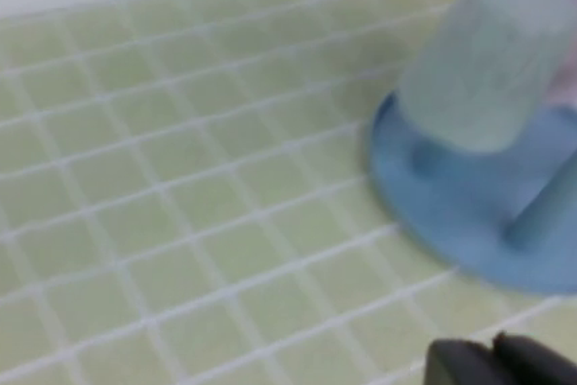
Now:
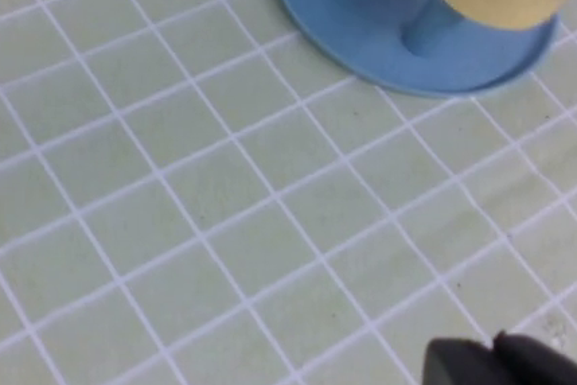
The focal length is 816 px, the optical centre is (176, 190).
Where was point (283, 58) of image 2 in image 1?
[384, 250]
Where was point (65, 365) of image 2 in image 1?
out of view
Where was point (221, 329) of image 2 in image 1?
out of view
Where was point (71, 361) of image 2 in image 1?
out of view
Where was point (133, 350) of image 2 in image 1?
out of view
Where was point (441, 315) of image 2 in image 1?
out of view
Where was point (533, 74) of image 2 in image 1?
out of view
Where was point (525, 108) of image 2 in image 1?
out of view
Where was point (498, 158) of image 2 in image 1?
out of view
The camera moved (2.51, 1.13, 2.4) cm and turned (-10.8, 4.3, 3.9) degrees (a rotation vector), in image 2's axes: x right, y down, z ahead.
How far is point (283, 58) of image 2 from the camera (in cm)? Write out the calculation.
Same point in image 1: (384, 250)
Lens distortion: small
Corrected for the turn = (384, 250) rotated by (10.8, -4.3, -3.9) degrees = (319, 84)
Parallax in x = 319 - 283 = 36 px
Pixels from centre = 319 - 176 = 143 px
Depth = (focal length · move right - pixels from centre · move ahead) / parallax = (816 · 2.51 - 143 · 2.4) / 36 = (2048.16 - 343.2) / 36 = 1704.96 / 36 = 47.4 cm
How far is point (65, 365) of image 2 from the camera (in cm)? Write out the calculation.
Same point in image 1: out of view, so can't triangulate
Estimated depth ≈ 36.5 cm
